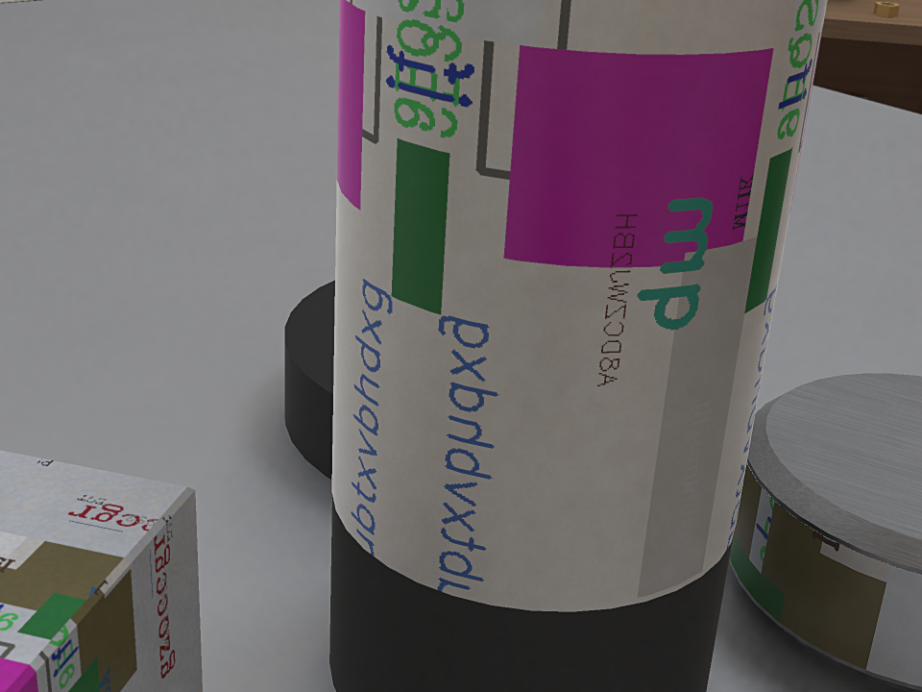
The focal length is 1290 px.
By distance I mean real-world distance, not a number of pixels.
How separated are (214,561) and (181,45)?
0.516m

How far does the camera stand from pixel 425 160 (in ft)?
0.609

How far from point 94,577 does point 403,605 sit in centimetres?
7.1

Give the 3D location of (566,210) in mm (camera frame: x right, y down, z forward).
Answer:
(15, -19, 181)

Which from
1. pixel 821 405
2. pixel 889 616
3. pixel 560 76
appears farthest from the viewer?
pixel 821 405

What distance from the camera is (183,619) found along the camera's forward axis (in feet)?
0.605

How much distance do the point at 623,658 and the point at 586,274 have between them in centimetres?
7.2

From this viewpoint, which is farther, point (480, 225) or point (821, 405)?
point (821, 405)

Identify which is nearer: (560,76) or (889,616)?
(560,76)

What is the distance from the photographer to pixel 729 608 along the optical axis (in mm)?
280

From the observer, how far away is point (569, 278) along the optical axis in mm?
185

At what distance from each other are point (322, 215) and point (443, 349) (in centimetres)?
30.6

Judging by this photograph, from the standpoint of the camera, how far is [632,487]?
0.663 feet

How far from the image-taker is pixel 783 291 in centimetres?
45.0

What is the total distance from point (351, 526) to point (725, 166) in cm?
9.1

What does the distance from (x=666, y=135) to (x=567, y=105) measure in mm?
15

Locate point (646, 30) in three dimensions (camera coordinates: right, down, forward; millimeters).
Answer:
(25, -42, 170)

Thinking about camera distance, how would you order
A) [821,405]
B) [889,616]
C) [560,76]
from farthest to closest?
[821,405]
[889,616]
[560,76]

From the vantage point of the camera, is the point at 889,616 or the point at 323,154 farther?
the point at 323,154

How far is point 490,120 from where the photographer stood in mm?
178

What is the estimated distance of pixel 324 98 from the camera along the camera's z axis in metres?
0.651

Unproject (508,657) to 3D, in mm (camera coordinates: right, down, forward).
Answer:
(8, 52, 215)

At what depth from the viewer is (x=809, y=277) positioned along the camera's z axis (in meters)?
0.464
